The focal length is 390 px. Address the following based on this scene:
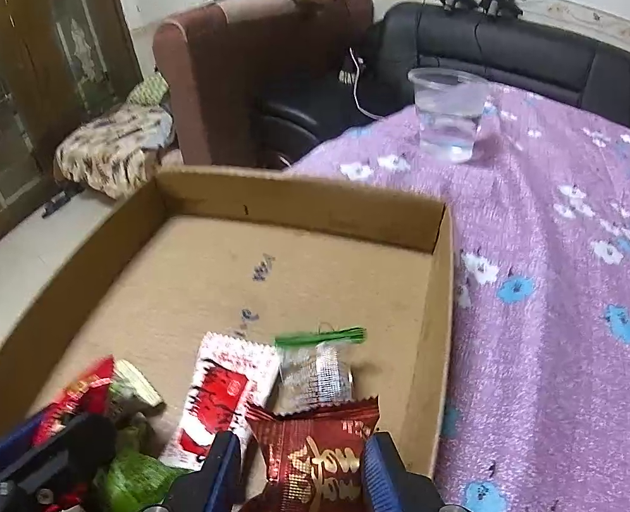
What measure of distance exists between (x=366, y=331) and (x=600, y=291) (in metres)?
0.160

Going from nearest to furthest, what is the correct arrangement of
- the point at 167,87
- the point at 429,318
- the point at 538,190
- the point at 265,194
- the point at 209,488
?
1. the point at 209,488
2. the point at 429,318
3. the point at 265,194
4. the point at 538,190
5. the point at 167,87

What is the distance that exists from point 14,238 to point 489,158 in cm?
276.8

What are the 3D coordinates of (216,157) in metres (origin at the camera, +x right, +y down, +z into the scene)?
(-0.324, -0.343, 1.264)

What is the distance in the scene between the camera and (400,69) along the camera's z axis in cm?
134.5

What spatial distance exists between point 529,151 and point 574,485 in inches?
13.39

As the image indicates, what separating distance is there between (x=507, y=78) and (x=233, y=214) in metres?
1.298

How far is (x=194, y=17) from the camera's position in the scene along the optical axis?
97.3cm

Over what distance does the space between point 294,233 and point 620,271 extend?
0.757 ft

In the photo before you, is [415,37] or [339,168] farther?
[415,37]

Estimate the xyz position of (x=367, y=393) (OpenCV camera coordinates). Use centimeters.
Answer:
(2.4, 6.0, 16.4)

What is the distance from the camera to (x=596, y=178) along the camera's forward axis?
32.1 cm

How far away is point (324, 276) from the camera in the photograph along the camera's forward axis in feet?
0.725

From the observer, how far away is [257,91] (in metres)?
1.248

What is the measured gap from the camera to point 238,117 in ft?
4.091

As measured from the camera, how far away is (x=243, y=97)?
4.016ft

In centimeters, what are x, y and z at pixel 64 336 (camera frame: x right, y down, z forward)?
(-14.9, 4.1, 19.4)

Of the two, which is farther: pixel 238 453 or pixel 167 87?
pixel 167 87

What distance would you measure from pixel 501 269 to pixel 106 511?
0.241 metres

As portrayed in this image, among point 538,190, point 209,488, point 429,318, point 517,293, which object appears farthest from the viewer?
point 538,190

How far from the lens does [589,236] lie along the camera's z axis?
0.243 meters

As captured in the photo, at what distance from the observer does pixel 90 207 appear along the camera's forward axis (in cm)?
210.7
